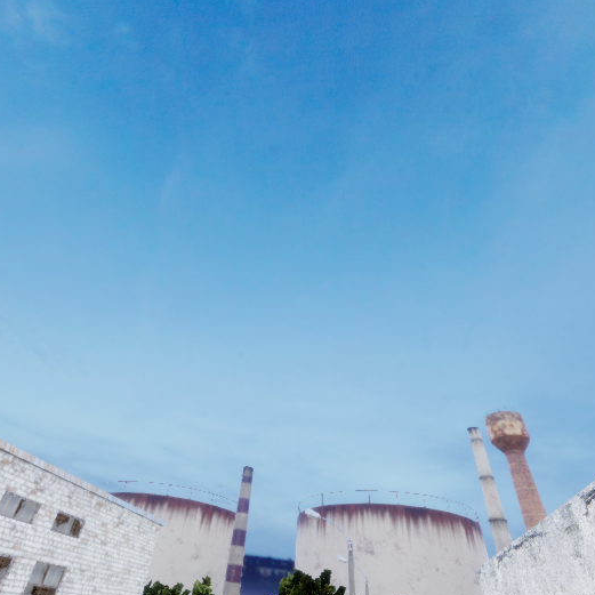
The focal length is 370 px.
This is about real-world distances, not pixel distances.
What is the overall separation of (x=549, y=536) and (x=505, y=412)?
84.1 metres

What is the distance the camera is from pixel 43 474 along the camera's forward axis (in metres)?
21.9

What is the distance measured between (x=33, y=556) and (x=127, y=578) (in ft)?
35.1

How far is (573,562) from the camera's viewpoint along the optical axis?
8.08 m

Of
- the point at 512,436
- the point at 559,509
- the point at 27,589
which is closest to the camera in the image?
the point at 559,509

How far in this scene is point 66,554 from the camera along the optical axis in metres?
23.4

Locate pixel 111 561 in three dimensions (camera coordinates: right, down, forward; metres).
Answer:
(-13.88, 19.35, 27.33)

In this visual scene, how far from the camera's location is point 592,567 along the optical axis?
24.3 feet

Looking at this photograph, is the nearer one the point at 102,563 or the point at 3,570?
the point at 3,570

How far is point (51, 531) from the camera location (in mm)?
22352

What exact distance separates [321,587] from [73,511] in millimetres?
33843

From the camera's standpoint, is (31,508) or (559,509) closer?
(559,509)

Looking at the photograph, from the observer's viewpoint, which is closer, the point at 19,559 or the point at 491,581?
the point at 491,581

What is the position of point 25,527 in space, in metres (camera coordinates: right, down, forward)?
(-15.49, 12.91, 20.64)

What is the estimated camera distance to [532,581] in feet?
34.1

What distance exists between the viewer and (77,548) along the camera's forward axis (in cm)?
2422

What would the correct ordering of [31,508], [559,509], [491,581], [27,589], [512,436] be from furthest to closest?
[512,436] → [31,508] → [27,589] → [491,581] → [559,509]

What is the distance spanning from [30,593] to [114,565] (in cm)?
529

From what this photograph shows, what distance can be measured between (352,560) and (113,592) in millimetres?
20160

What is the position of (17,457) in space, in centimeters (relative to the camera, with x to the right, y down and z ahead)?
(-1572, 885, 2015)

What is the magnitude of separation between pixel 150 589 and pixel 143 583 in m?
24.4

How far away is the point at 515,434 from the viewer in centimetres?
7864

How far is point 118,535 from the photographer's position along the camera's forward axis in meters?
28.2
